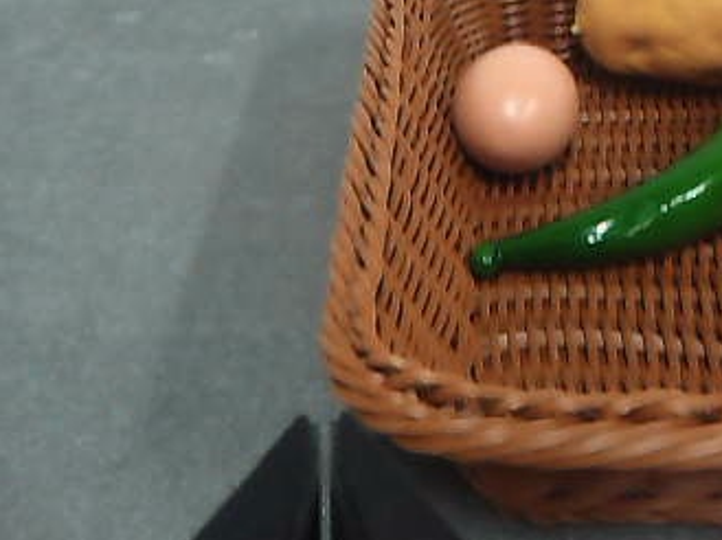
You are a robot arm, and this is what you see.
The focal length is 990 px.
**Assuming the lens faces south, is the small pink-orange fruit at 516,106 west or east of the green pepper at 694,172?**
east

**To bring the small pink-orange fruit at 516,106 into the middle of the view after focusing on the green pepper at 694,172, should I tell the operator to pan right or left?**
left

